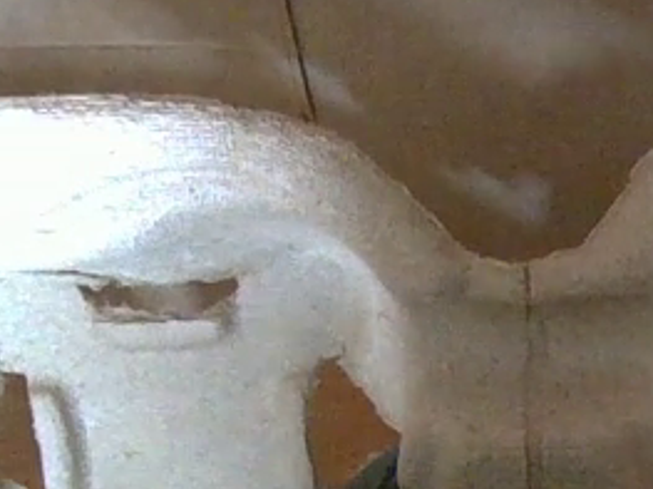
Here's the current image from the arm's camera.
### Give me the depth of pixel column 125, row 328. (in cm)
15.5 cm

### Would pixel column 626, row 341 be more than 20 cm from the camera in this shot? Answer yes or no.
no

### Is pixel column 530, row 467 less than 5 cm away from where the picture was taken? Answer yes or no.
no

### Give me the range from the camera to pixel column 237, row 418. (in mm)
157 mm

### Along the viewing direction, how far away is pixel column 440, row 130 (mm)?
171 mm

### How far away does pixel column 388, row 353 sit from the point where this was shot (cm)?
12.5 cm

